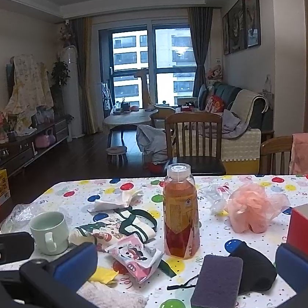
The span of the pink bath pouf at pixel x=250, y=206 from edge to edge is 4.4 inches.
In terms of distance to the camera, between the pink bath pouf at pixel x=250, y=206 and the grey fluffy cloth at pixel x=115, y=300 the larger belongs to the pink bath pouf.
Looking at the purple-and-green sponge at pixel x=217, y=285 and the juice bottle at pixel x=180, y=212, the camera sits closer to the purple-and-green sponge.
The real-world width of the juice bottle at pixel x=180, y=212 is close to 2.5 inches.
